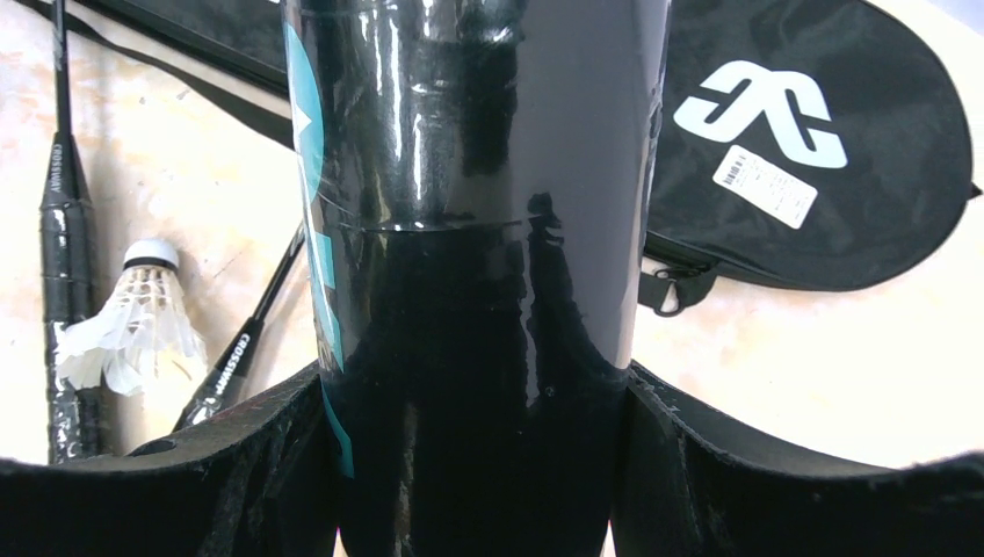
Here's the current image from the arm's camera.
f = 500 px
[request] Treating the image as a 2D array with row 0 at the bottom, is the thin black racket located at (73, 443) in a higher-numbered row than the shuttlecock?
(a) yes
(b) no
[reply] (b)
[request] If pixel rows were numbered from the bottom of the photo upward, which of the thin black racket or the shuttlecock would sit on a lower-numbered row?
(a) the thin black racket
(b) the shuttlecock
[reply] (a)
